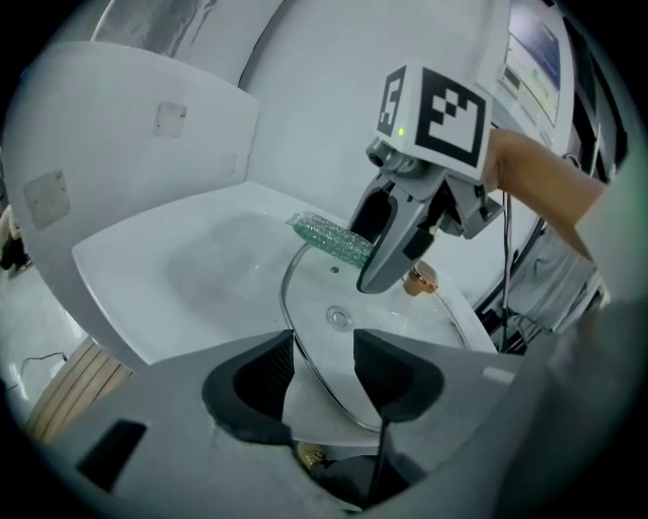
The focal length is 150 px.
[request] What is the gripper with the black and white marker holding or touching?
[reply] It seems to be holding a clear, greenish, textured item that looks like a bottle or a wrapped package.
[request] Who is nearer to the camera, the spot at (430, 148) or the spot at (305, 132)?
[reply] The spot at (430, 148) is closer.
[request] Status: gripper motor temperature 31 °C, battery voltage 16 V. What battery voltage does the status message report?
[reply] The battery voltage is reported as 16 V.
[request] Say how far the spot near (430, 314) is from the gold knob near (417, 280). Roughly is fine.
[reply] That's roughly 20 cm.
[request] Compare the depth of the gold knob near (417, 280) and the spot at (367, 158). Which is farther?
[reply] Looks like the spot at (367, 158).
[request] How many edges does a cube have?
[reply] Twelve edges
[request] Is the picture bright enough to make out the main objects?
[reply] Yes, the scene is brightly lit and the main objects are easy to make out, though the corners are black.
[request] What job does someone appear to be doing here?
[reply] Someone seems to be using a hand-held gripper to move a greenish, see-through item over a white basin.
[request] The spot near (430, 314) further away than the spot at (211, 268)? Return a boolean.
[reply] True
